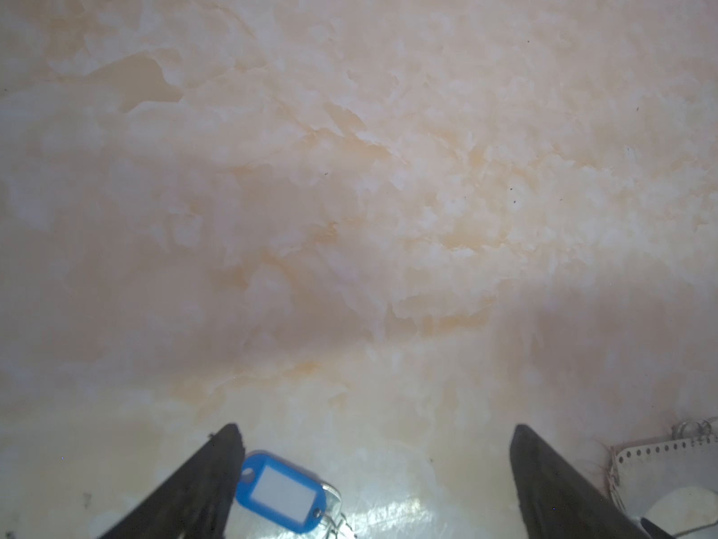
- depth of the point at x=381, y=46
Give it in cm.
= 21.1
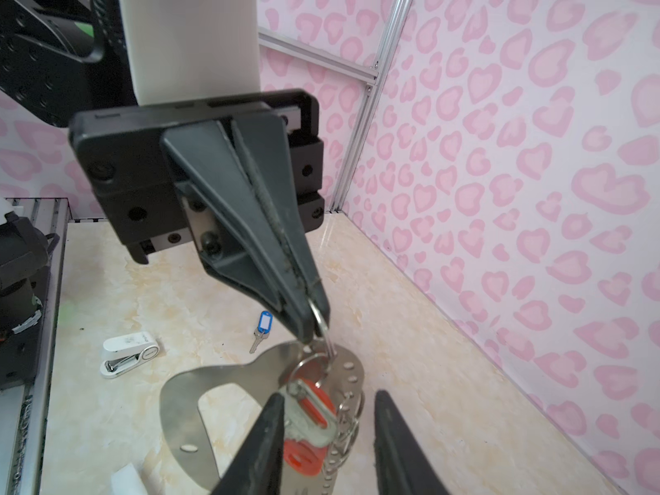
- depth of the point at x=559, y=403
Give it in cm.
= 53.9
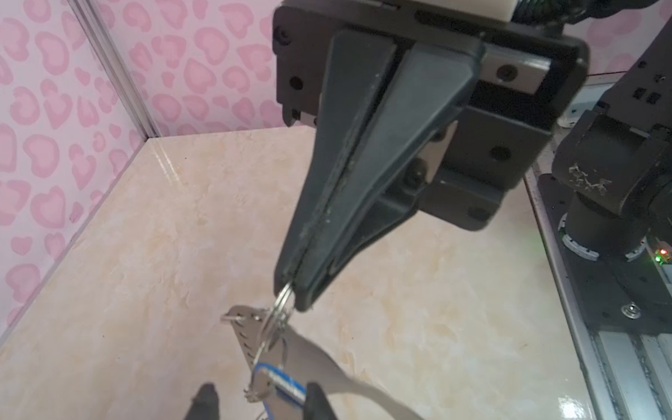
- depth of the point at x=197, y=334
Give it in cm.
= 45.7
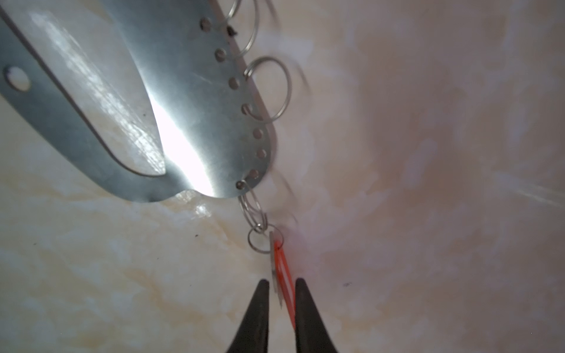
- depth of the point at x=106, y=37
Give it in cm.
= 7.2
